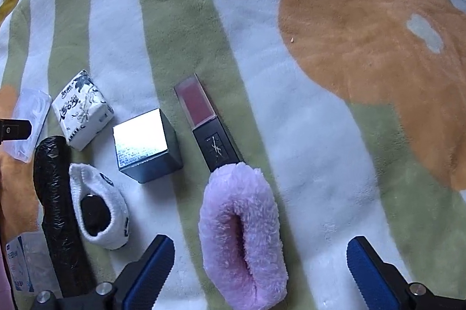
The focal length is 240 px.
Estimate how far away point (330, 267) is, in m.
0.14
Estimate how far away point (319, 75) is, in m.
0.16
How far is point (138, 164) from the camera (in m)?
0.13
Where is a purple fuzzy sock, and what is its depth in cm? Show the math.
Location: (243, 240)
Opposite edges: (201, 247), (279, 235)
Size in the image = √((279 - 201)² + (247 - 235)²) = 79 px
Real size ≈ 3.9 cm
Distance from the camera = focal length · real size / size in the image = 240 · 3.9 / 79 = 11.8 cm
